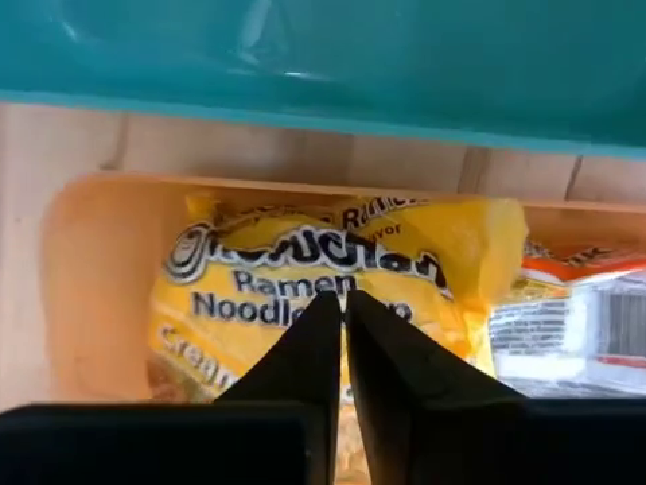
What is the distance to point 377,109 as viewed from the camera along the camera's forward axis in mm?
161

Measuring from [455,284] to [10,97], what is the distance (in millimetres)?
116

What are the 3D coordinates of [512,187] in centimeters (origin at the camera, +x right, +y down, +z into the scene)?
(7.4, -2.2, 17.5)

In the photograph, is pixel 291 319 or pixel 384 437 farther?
pixel 291 319

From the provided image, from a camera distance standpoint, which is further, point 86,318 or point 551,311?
point 86,318

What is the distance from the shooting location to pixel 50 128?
16.3 cm

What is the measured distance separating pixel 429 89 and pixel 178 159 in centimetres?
9.8

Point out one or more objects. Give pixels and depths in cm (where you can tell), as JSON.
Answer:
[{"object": "orange tray", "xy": [97, 288], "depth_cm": 17.8}, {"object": "ramen noodle packet", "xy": [325, 283]}, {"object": "green bin", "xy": [311, 55], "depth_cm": 15.7}, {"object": "silver-and-orange packet", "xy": [614, 330], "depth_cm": 14.4}]

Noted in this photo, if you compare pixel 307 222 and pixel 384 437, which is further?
pixel 307 222

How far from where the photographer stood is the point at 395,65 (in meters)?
0.159

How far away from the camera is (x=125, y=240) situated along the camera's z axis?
6.85 inches

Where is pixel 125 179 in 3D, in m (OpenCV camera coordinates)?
(-0.077, -0.025, 0.169)

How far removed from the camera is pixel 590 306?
0.143 meters

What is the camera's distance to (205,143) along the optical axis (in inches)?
6.56

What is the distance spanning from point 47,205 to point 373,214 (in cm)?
13.0

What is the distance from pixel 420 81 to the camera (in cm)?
16.1

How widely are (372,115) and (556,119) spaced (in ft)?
0.227

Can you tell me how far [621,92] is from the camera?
16.3 centimetres
